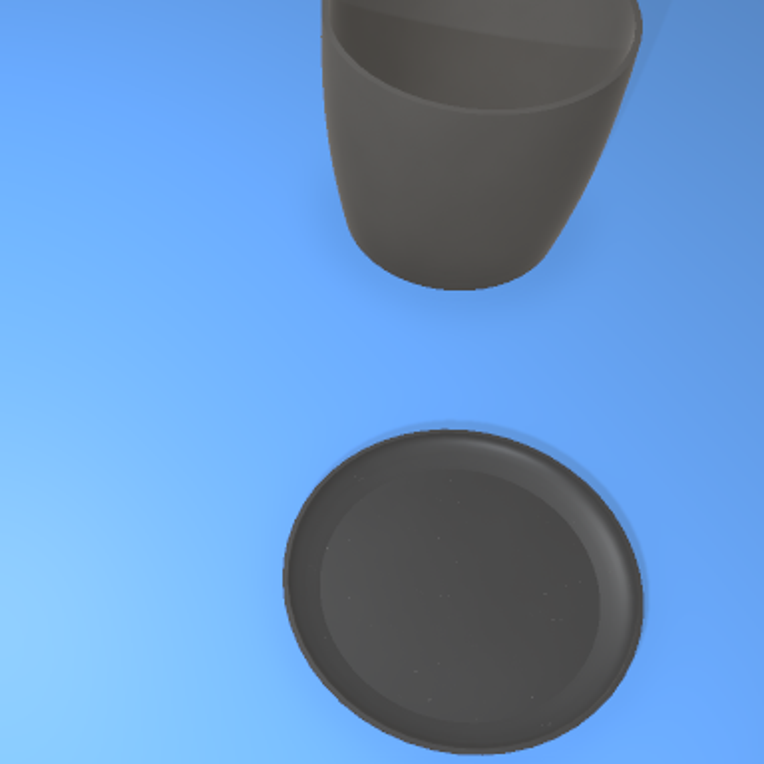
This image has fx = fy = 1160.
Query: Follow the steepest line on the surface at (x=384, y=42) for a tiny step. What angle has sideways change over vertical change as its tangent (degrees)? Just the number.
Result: 6
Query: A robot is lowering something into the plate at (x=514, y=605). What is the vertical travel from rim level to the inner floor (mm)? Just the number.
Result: 13
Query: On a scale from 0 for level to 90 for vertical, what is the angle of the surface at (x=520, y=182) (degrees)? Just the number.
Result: 86
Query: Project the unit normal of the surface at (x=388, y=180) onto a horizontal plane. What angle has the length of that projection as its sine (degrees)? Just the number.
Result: 85
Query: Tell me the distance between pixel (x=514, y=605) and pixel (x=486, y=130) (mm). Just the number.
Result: 281
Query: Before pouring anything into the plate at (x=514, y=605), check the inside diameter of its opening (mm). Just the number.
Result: 204
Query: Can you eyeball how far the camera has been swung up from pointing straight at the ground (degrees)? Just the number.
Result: 37
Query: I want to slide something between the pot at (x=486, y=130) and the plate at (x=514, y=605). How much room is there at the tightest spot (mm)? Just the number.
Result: 125
